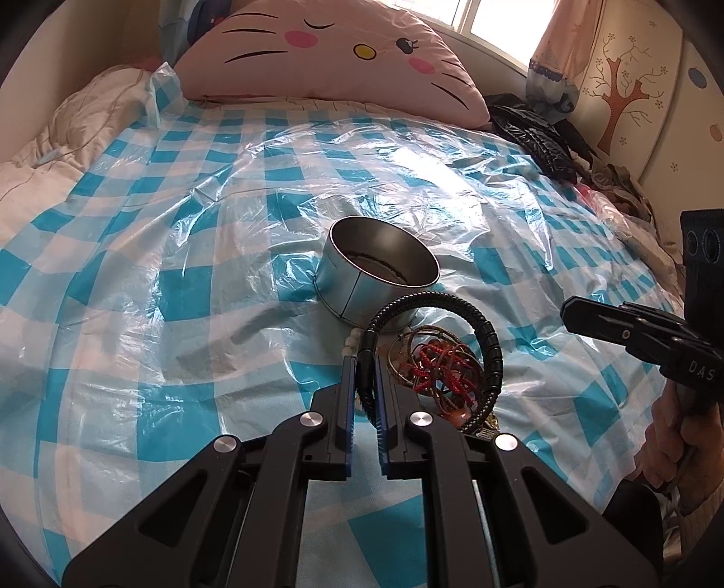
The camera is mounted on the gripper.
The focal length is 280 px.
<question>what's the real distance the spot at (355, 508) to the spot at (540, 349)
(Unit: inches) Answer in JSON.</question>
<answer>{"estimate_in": 10}</answer>
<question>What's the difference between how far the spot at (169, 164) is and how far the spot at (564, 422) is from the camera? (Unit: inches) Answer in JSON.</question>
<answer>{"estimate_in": 7}</answer>
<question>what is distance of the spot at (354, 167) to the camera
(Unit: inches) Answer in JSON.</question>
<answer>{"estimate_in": 17}</answer>
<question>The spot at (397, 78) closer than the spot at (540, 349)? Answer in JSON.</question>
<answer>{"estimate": false}</answer>
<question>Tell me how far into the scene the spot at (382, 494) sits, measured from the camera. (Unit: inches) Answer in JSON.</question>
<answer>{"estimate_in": 5}</answer>
